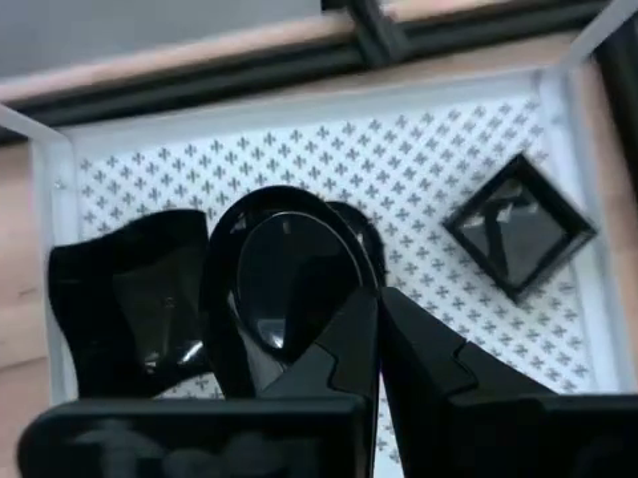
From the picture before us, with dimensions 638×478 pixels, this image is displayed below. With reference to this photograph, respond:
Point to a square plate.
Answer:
(516, 226)

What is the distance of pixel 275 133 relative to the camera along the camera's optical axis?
10.40 inches

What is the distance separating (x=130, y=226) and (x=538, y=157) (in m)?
0.23

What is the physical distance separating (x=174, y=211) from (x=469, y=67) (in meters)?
0.19

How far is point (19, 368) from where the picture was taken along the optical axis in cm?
26.1

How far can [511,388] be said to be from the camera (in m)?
0.06

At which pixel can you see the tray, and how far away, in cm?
(453, 159), 25.6 cm

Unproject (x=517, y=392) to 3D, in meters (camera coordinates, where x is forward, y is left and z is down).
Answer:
(0.057, -0.027, 0.021)

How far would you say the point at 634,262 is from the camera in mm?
245

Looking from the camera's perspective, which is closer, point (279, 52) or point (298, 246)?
point (298, 246)

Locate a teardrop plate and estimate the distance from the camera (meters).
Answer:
(274,271), 0.138 meters

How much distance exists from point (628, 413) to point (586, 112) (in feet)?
0.90

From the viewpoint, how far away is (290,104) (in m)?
0.26

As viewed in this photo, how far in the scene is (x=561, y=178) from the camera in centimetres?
25.1

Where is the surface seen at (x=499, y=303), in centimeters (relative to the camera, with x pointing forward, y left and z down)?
(24.5, -10.4, 3.7)

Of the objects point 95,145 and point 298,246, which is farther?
point 95,145

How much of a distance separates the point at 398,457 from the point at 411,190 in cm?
15.3

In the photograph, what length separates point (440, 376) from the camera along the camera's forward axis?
0.06 meters

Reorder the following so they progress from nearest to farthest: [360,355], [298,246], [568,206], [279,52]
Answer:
[360,355] → [298,246] → [568,206] → [279,52]

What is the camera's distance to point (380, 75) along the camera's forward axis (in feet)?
0.85
